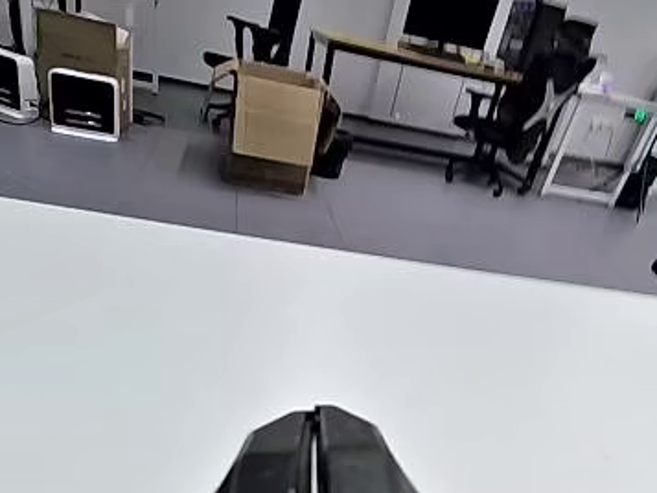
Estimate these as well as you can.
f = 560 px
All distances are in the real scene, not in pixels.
Q1. Checking: how far is pixel (x=67, y=453) from pixel (x=242, y=475)? Reply in plain English.
A1. Roughly 6.6 inches in a straight line.

Q2. Does pixel (x=94, y=473) lie farther from the camera than pixel (x=242, y=475)? Reply YES or NO.
A2. YES

Q3. How far is pixel (x=251, y=477) from where the picture was taken? Reply in plain English.
A3. About 2.8 inches from the camera.

Q4. How far does pixel (x=67, y=453) lie from the point of view of this shot? Reply in plain English.
A4. It's roughly 8.1 inches from the lens.

Q5. how far between pixel (x=251, y=477) and pixel (x=94, y=473)
Reply in plain English.
A5. My estimate is 6.3 inches.

